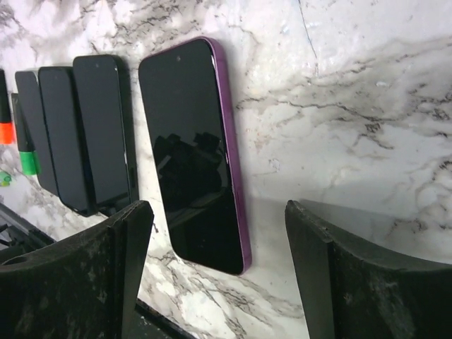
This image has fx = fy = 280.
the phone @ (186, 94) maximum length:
144mm
